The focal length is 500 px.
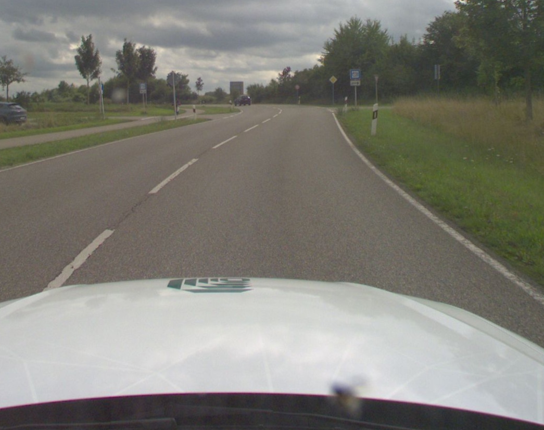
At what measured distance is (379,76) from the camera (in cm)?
4415

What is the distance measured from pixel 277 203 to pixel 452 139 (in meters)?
10.0

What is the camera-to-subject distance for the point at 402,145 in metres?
13.7

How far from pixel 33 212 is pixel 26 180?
2.61 meters

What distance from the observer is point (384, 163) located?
34.6 ft

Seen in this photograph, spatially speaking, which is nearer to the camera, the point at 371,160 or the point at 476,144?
the point at 371,160

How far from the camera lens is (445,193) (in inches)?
290

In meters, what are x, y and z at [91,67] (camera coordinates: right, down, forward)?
(-18.51, -14.37, 48.10)

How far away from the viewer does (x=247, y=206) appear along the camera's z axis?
6.85m

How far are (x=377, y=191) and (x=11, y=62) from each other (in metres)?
46.3

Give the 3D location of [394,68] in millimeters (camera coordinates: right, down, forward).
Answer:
(11771, -13975, 49234)

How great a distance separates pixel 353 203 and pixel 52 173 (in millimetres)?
5494

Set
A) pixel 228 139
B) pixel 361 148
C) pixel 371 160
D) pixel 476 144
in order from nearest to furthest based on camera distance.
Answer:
pixel 371 160
pixel 361 148
pixel 476 144
pixel 228 139

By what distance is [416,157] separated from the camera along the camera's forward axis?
11.6 meters

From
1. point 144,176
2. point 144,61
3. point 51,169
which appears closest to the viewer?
point 144,176

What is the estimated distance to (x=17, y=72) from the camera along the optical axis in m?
44.0

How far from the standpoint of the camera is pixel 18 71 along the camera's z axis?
4384 cm

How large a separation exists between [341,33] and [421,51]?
10.8 metres

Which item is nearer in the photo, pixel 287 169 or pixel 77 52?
pixel 287 169

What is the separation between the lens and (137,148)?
13.5m

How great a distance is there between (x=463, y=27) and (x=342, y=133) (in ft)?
18.5

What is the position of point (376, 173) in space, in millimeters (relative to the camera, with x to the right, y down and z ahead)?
(1821, -767, 9506)

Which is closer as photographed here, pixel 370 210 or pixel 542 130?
pixel 370 210
